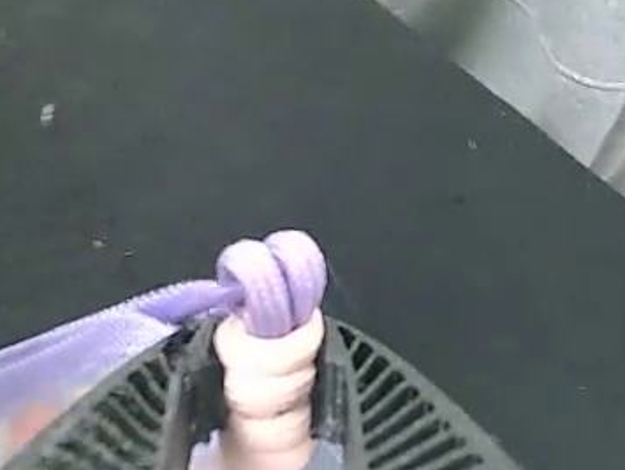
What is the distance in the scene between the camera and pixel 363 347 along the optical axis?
0.126m

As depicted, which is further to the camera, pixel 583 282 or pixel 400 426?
pixel 583 282

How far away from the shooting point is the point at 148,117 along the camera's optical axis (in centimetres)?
40.9

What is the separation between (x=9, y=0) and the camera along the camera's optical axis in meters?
0.420

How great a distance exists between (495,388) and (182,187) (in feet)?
0.599

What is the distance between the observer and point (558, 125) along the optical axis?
2.009ft

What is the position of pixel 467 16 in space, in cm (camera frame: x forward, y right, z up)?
(59.9, 11.7, 16.5)

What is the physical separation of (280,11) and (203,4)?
0.044 meters

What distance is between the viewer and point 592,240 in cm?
43.2

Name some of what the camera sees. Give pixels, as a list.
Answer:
- pull cord [268,321]

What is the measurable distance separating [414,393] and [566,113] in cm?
53.4

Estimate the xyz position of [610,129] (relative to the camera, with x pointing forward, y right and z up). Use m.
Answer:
(0.611, 0.228, 0.081)

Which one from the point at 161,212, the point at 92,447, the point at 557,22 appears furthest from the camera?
the point at 557,22

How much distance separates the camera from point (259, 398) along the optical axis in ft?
0.413

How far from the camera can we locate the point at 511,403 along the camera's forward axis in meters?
0.389

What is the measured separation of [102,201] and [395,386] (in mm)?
296

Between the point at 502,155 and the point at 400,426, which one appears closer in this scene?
the point at 400,426

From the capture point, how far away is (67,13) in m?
0.423
